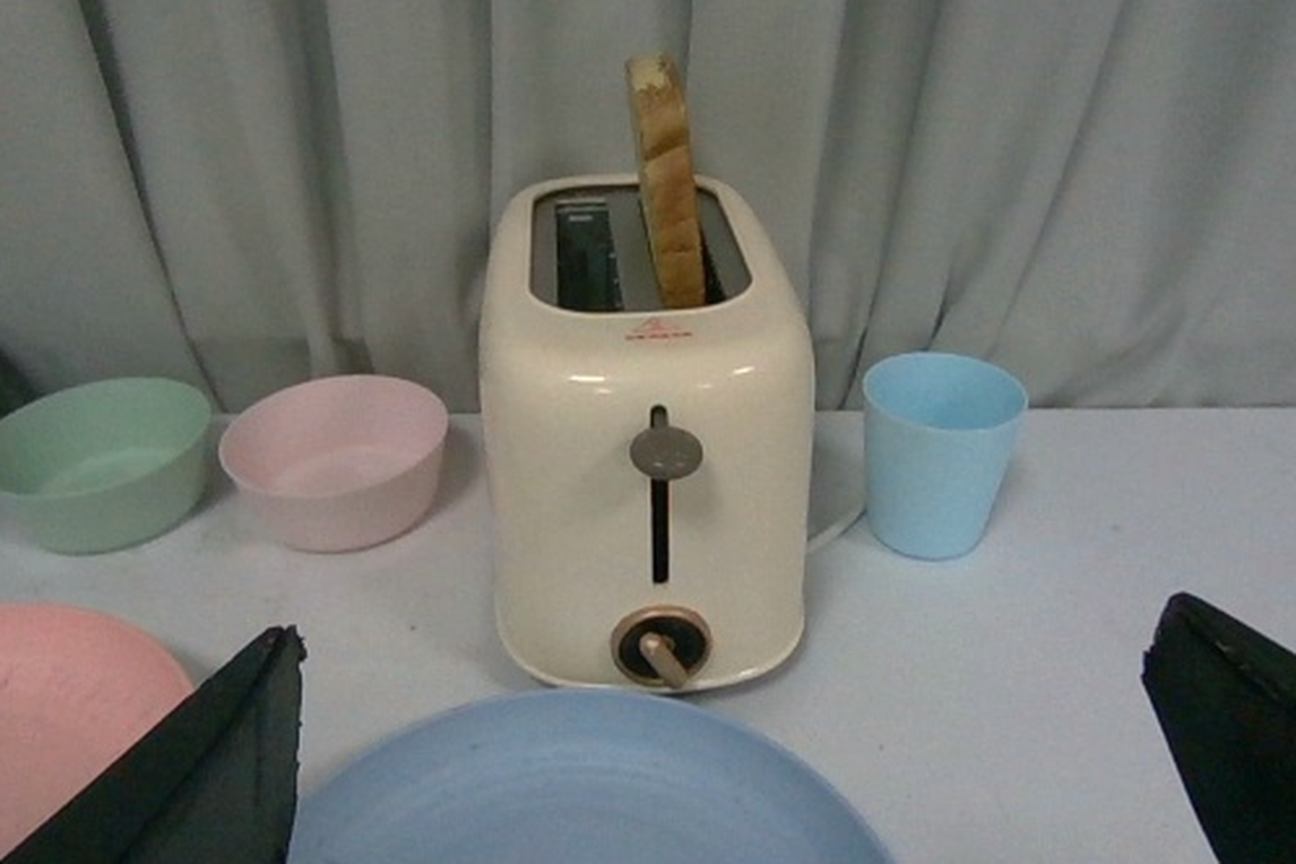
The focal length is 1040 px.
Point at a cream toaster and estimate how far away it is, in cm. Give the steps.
Position in the image: (646, 428)
Edges: (485, 432), (810, 432)
Apparent size = 810 − 485 = 325 px
Actual size ≈ 12.0 cm
Distance from the camera = focal length × actual size ÷ apparent size = 1040 × 12.0 ÷ 325 = 38.4 cm
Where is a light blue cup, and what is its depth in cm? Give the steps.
Position in the image: (972, 402)
Edges: (945, 355), (945, 558)
Apparent size = 558 − 355 = 203 px
Actual size ≈ 10.0 cm
Distance from the camera = focal length × actual size ÷ apparent size = 1040 × 10.0 ÷ 203 = 51.2 cm
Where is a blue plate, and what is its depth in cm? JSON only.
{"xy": [542, 849], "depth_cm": 36.7}
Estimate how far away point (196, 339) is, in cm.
60.4
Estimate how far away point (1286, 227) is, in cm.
54.0
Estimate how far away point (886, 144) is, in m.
0.525
